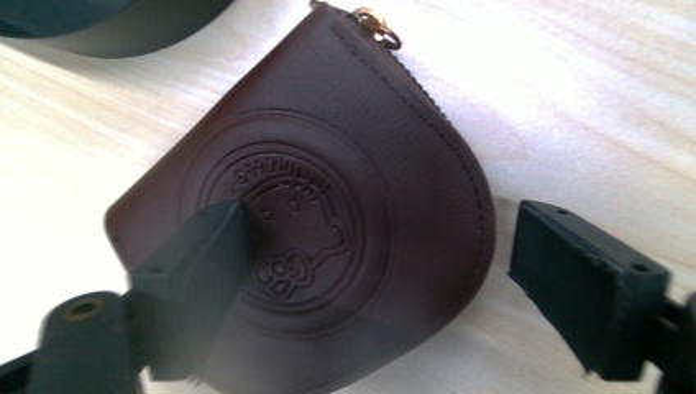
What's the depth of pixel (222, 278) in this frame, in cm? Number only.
7.3
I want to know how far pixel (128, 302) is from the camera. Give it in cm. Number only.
6.1
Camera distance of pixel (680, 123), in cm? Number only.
9.7
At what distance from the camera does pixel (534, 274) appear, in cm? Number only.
8.3
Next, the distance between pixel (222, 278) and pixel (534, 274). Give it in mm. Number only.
70
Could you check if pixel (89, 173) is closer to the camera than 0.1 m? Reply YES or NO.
NO
